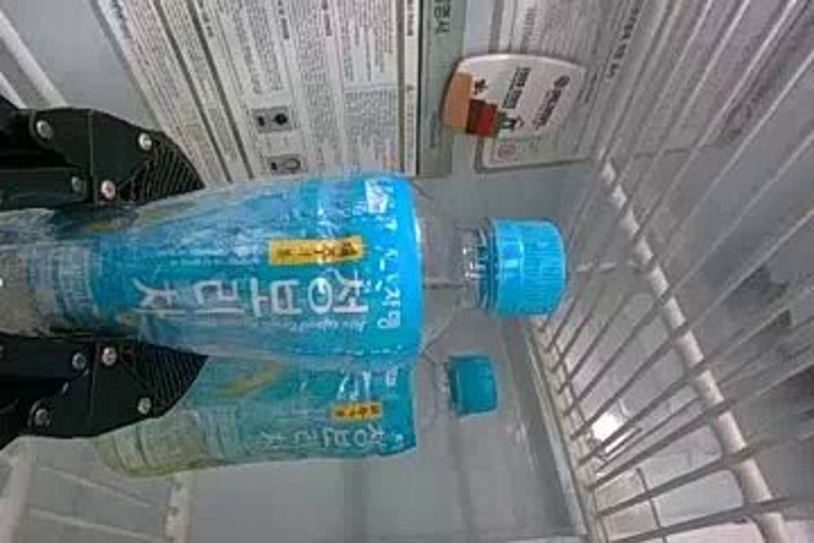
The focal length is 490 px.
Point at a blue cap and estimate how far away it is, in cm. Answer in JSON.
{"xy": [471, 367], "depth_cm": 25.3}
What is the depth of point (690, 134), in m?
0.198
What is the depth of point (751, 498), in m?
0.176
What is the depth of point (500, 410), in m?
0.386
